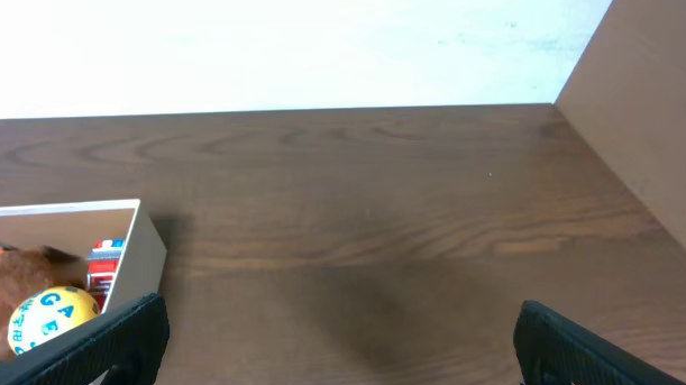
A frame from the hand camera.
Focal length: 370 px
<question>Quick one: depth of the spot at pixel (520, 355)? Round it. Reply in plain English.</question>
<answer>9 centimeters from the camera.</answer>
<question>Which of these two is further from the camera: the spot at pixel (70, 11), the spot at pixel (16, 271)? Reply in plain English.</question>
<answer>That's the spot at pixel (70, 11).</answer>
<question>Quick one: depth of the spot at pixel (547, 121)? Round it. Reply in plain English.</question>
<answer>Around 71 centimeters.</answer>
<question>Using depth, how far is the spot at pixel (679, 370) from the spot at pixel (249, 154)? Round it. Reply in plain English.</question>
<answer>It comes to 61 centimeters.</answer>
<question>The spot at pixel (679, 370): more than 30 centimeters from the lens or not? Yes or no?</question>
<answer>yes</answer>
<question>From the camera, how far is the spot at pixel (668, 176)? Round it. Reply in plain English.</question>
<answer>53 centimeters.</answer>
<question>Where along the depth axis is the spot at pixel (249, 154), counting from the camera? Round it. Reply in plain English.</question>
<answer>That's 60 centimeters.</answer>
